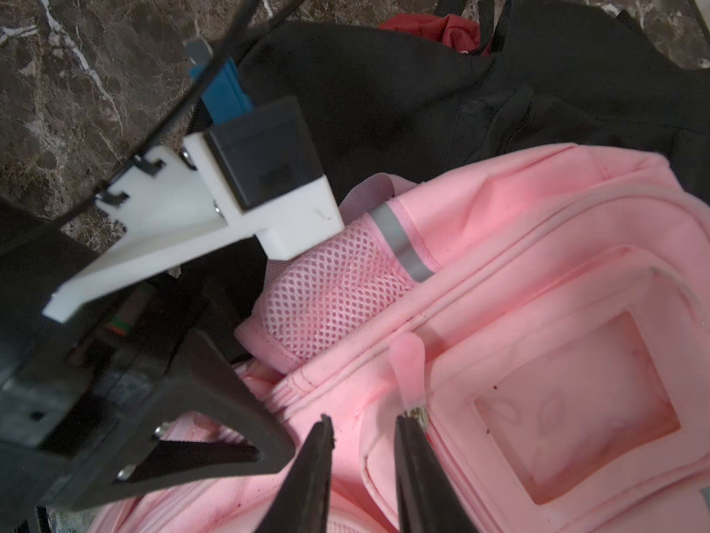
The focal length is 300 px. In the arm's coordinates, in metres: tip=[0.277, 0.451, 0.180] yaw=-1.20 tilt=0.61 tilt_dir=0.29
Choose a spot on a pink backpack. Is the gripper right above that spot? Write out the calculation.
Pink backpack: pixel (598, 385)
Going straight down, the gripper lands at: (360, 399)
Gap right in the image ≈ 0.115 m
Gap up in the image ≈ 0.004 m
Image right, in the arm's axes = (cos(yaw), sin(yaw)) = (cos(-1.20), sin(-1.20)) = (0.362, -0.932)
Image up, in the arm's axes = (-sin(yaw), cos(yaw)) = (0.932, 0.362)
Move = gap right · image right + gap up · image up = 0.115 · (0.362, -0.932) + 0.004 · (0.932, 0.362) = (0.045, -0.106) m
Goal = tip + move = (0.277, 0.451) + (0.045, -0.106) = (0.322, 0.345) m
Distance to move = √(0.045² + (-0.106)²) = 0.115 m
Lined up (within 0.02 m)? 0.115 ≥ 0.02, so no
